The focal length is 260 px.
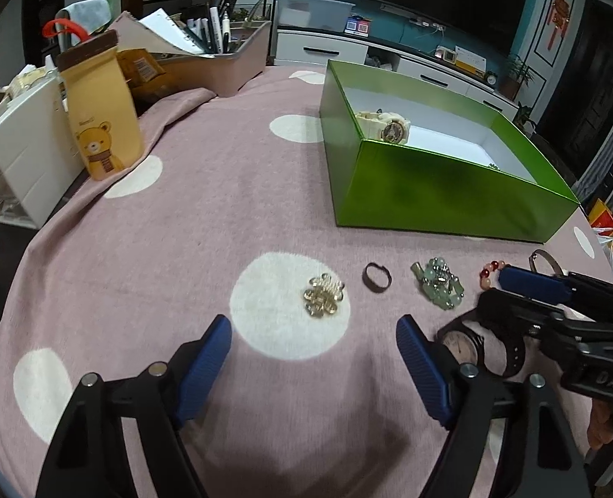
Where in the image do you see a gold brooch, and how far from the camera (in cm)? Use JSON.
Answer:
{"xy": [324, 296], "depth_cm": 15.0}

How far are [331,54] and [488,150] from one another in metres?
1.547

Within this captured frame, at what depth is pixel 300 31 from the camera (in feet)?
4.033

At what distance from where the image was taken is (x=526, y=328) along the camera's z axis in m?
0.090

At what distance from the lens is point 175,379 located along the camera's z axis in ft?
0.227

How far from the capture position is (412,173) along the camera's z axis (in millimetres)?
148

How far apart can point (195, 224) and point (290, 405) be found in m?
0.135

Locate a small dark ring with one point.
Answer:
[377,277]

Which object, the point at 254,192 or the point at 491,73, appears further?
the point at 491,73

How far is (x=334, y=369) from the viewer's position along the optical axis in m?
0.130

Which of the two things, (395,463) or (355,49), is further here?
(355,49)

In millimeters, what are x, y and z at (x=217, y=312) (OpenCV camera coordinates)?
(-51, 36, 141)

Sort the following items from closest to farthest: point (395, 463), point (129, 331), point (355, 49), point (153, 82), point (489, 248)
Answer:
point (395, 463), point (129, 331), point (489, 248), point (153, 82), point (355, 49)

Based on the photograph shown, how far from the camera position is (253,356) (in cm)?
12.9

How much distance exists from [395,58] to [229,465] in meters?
2.047

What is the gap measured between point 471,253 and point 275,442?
20.4 cm

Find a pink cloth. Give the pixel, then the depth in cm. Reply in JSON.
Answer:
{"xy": [237, 200], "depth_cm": 19.3}

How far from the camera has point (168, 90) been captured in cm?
27.0

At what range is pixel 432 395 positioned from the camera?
7.1cm

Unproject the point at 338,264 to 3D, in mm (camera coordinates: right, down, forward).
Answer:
(21, 10, 171)
